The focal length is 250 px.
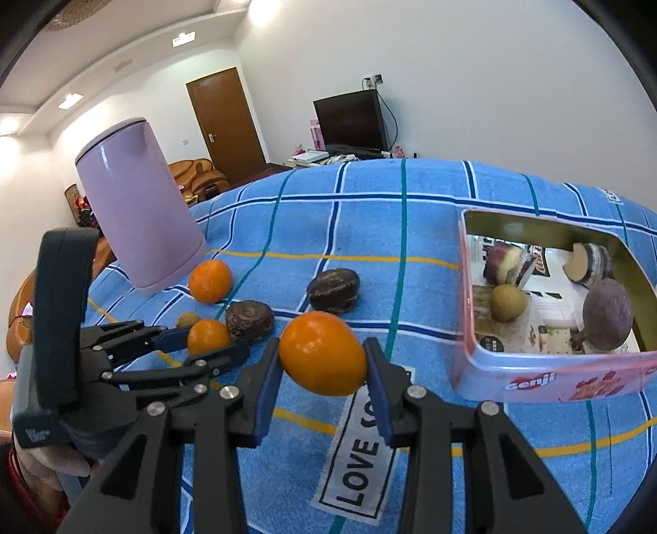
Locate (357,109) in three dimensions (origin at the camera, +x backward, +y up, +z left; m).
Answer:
(-1.445, 1.196, -0.258)

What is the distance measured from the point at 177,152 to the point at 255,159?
4.612 ft

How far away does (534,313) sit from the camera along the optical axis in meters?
0.142

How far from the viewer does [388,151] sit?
1491mm

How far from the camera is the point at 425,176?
0.812 feet

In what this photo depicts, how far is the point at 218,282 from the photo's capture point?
0.230 metres

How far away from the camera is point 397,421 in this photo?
0.066 m

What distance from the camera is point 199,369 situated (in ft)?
0.426

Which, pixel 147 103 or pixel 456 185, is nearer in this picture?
pixel 456 185

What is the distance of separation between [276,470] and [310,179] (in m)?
0.307

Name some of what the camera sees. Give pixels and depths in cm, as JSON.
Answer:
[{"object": "orange", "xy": [322, 353], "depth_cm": 9.5}]

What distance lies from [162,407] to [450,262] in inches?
9.12

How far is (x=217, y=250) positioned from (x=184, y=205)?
0.282ft

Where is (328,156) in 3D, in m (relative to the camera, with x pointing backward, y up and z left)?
(-2.004, 1.092, -0.070)

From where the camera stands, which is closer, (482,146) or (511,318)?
(511,318)

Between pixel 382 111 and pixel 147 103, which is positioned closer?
pixel 382 111

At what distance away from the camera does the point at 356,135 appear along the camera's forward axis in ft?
5.331

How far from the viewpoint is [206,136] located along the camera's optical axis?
3.364m
